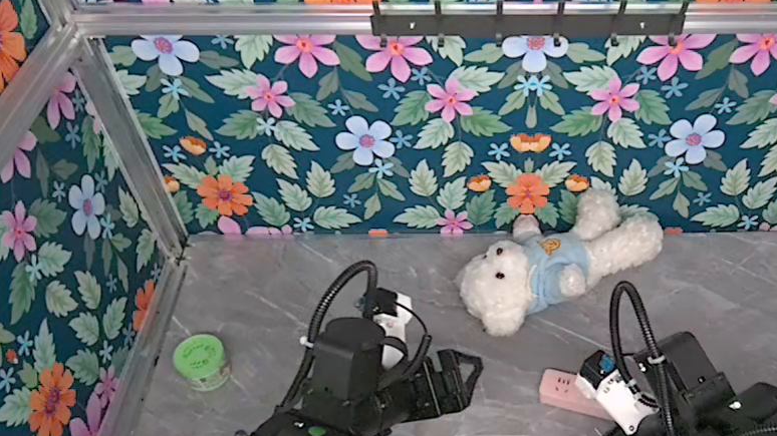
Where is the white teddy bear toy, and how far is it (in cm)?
(502, 282), 106.1 cm
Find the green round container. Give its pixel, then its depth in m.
(200, 358), 1.020 m
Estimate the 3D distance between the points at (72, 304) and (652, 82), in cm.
86.2
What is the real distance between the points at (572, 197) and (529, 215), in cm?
7.9
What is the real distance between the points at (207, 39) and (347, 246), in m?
0.378
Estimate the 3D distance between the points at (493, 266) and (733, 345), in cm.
37.8
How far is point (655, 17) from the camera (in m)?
0.939
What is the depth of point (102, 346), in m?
1.073
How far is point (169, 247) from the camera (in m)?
1.245
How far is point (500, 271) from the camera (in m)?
1.060
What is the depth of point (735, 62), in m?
1.021
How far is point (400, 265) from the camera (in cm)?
119.6
